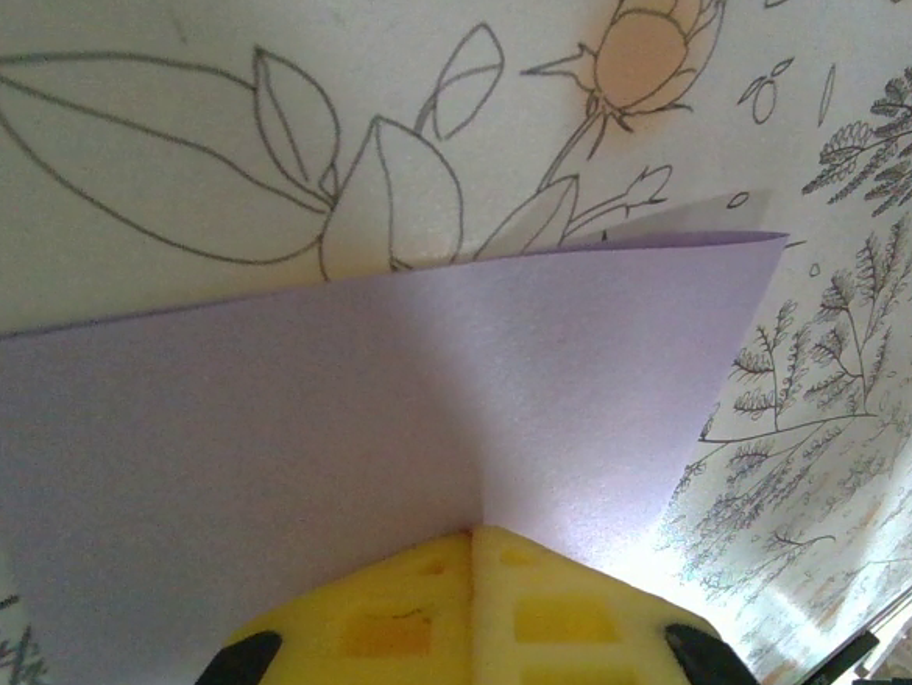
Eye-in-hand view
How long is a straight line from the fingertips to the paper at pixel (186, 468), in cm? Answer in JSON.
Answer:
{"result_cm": 5.0}
